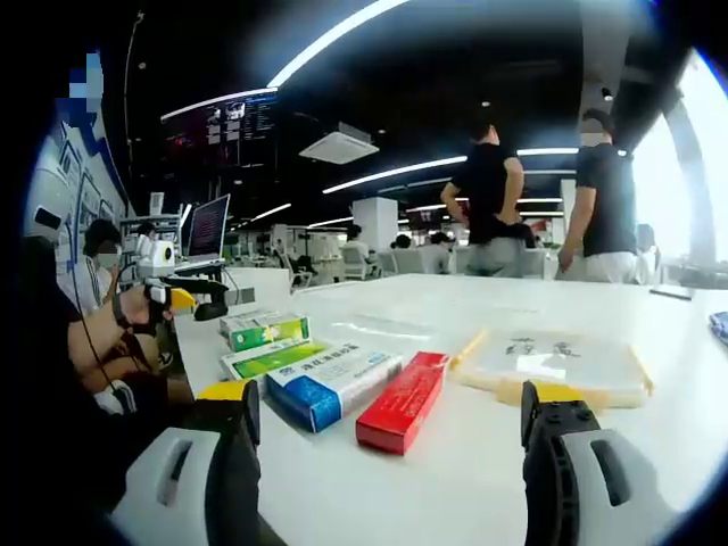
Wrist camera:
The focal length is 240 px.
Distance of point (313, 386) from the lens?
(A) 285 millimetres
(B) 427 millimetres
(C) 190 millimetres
C
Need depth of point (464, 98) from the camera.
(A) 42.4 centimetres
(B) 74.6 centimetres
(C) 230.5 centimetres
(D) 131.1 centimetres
C
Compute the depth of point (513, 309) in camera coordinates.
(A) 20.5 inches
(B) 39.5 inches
A
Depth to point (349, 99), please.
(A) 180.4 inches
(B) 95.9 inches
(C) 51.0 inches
B
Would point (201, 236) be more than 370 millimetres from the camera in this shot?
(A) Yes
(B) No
A
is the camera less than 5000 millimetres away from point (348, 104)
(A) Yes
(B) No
A
